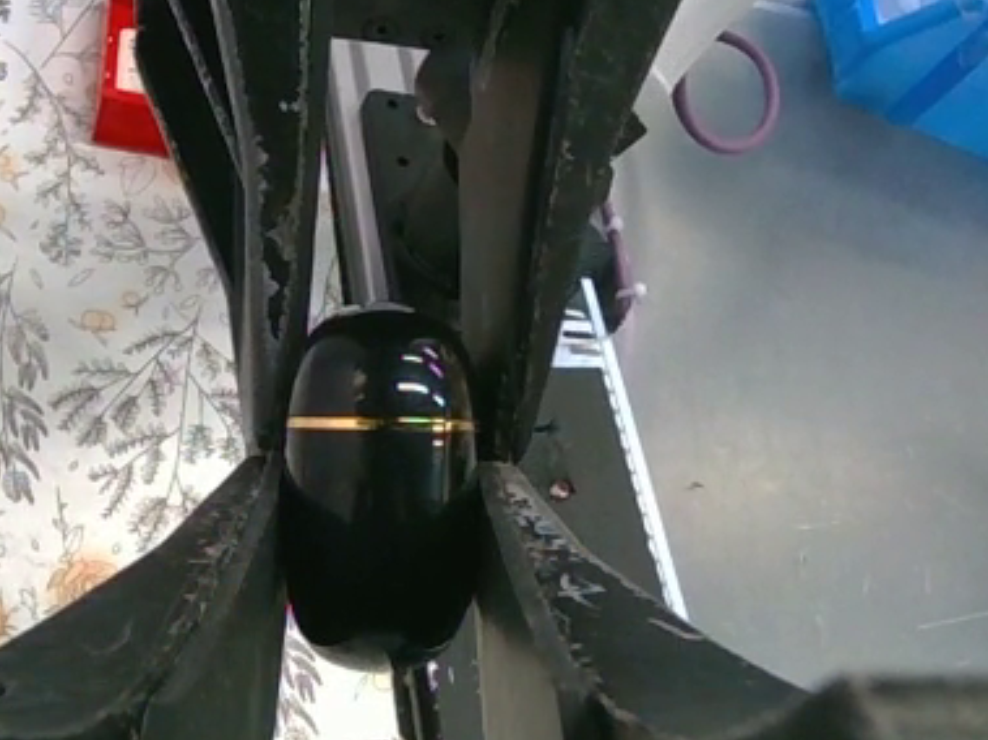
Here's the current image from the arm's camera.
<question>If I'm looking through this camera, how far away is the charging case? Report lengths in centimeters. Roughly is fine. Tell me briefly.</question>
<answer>Maybe 12 cm.</answer>
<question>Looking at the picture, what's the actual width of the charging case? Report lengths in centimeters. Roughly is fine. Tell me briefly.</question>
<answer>roughly 2 cm</answer>
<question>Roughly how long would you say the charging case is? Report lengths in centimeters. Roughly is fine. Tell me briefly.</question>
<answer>4 cm or so.</answer>
